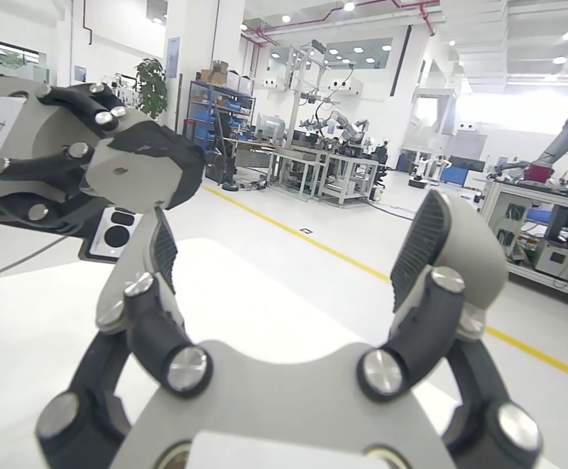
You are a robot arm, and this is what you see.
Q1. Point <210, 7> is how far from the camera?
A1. Roughly 3.97 metres from the viewpoint.

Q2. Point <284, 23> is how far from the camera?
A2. Roughly 5.74 metres from the viewpoint.

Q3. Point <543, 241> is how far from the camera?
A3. Roughly 2.44 metres from the viewpoint.

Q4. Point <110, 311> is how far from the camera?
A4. Roughly 0.08 metres from the viewpoint.

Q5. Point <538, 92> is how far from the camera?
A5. Roughly 5.05 metres from the viewpoint.

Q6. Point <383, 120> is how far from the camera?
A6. Roughly 5.96 metres from the viewpoint.

